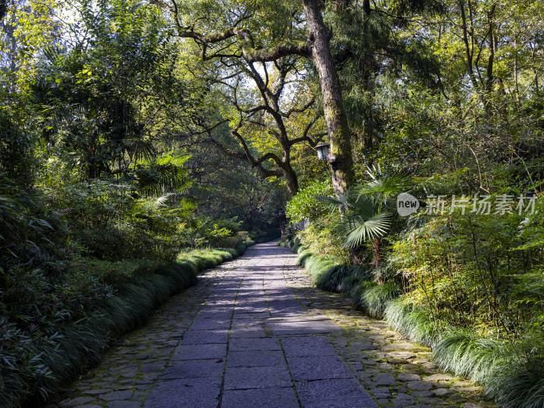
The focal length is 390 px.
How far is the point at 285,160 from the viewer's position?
16.7 meters

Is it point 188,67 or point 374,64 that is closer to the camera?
point 374,64

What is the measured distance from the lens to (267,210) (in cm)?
4238

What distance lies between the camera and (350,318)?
5818 mm

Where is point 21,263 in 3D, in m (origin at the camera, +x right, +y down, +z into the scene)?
(-2.25, 0.53, 3.48)

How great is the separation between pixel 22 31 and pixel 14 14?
1.18 m

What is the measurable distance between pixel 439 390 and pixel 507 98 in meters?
5.60

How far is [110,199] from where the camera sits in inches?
249

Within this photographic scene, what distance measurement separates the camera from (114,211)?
21.2 feet

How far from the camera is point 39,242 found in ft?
12.6

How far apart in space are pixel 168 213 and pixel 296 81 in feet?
37.2

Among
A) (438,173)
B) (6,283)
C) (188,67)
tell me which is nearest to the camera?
(6,283)

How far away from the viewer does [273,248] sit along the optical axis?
28970 mm

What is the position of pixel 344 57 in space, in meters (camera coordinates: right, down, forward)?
(2.09, -4.25, 11.51)

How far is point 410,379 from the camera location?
11.4 ft

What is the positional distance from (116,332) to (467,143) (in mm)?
5156

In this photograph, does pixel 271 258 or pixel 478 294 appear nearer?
pixel 478 294

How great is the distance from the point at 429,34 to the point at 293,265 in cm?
1075

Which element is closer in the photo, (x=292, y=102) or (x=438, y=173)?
(x=438, y=173)

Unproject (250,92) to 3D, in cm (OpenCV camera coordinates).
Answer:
(-106, -564, 1984)

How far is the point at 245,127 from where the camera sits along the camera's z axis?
1991cm

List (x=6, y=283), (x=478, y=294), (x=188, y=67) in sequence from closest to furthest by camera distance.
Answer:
(x=6, y=283), (x=478, y=294), (x=188, y=67)

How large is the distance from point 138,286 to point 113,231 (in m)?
1.02
